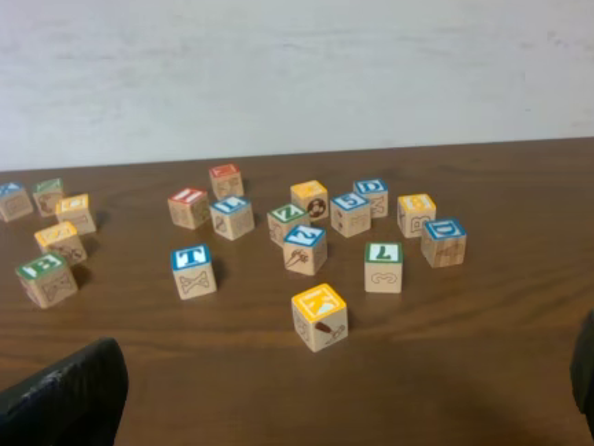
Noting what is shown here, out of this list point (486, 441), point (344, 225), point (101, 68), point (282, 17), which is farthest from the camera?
point (101, 68)

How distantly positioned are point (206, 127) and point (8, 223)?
0.815 ft

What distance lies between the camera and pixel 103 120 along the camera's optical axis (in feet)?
1.985

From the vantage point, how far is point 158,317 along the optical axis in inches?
14.40

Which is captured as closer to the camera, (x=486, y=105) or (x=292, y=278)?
(x=292, y=278)

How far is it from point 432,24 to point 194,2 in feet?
0.943

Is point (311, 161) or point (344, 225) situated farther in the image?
point (311, 161)

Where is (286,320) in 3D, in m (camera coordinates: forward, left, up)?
(0.346, 0.007, -0.074)

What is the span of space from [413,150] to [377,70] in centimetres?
11.7

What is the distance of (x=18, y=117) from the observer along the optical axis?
60.6cm

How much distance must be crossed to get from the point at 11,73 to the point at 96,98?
98mm

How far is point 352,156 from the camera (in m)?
0.602

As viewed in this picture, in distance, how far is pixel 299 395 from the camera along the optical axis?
0.942ft

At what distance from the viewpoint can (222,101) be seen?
58.9 cm

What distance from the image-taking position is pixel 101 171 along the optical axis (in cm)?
62.2

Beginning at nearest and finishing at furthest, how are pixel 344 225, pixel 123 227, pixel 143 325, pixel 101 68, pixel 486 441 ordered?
pixel 486 441
pixel 143 325
pixel 344 225
pixel 123 227
pixel 101 68

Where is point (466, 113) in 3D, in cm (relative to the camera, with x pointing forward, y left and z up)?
(59.2, -23.5, 15.1)

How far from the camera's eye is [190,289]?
14.81 inches

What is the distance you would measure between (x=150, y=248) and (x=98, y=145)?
0.246 meters

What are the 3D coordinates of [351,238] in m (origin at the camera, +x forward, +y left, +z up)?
(0.430, -0.054, -0.015)

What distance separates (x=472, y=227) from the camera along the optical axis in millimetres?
429

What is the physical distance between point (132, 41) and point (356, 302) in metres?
0.423

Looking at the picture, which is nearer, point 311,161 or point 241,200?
point 241,200
